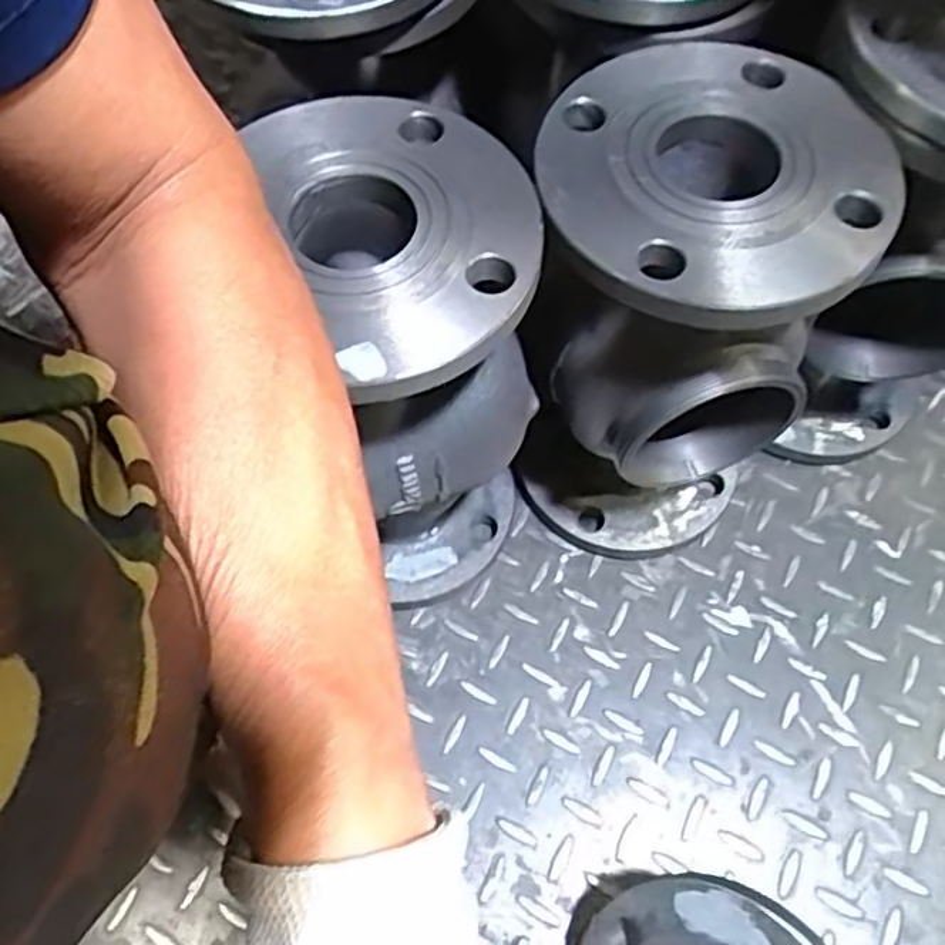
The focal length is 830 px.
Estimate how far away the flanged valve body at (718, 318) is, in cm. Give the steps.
Endpoints: (672, 41), (672, 548)
True size ≈ 28.8 cm
Apparent size = 548 - 41 = 507 px
Depth = focal length * true size / apparent size = 830 * 28.8 / 507 = 47.1 cm
